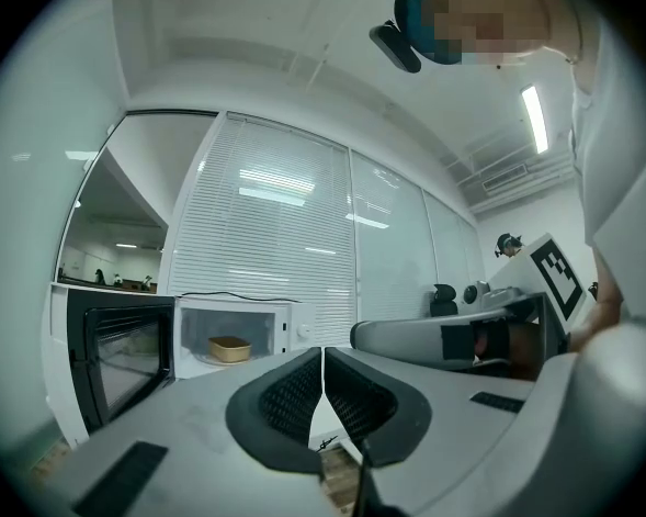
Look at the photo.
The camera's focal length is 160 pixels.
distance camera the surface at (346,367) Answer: About 81 millimeters
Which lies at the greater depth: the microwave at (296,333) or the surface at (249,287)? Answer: The surface at (249,287)
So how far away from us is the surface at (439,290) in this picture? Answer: About 1338 millimeters
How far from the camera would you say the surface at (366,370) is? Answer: About 72 millimeters
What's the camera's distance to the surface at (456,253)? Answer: About 1925 millimeters
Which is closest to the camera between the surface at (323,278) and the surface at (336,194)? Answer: The surface at (323,278)
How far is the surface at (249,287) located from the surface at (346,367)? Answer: About 823 millimeters
